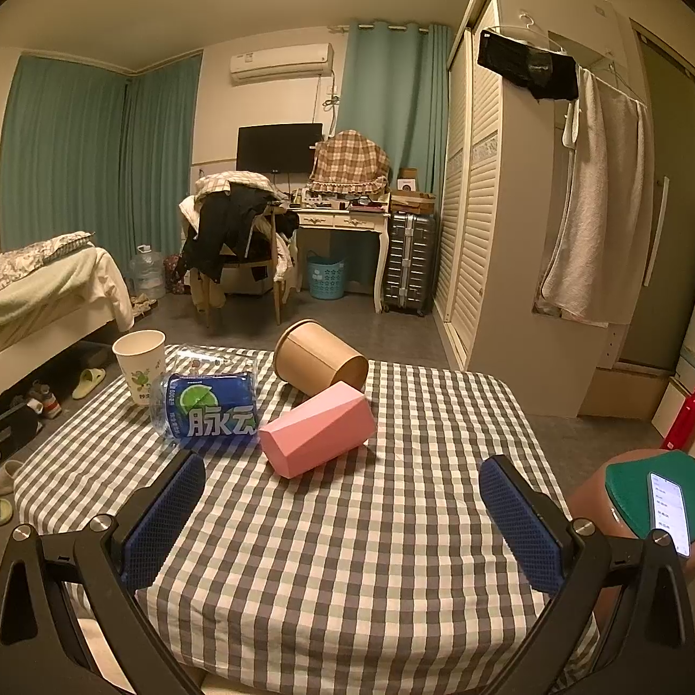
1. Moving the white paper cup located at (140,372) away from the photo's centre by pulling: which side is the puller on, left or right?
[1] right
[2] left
[2]
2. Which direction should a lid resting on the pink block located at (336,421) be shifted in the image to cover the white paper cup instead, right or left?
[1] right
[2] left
[2]
